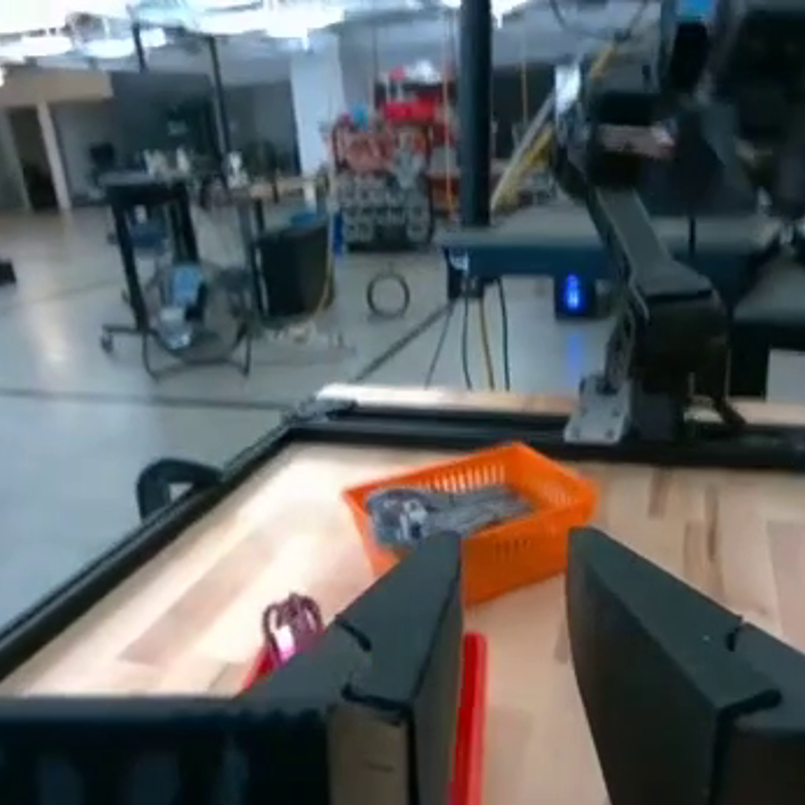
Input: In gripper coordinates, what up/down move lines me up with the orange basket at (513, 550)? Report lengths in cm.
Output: Down: 19.0 cm
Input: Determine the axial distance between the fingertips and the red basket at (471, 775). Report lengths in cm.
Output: Around 13.8 cm
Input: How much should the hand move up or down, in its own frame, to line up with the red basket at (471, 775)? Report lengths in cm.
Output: Down: 17.9 cm
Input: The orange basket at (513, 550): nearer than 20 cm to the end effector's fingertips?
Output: No
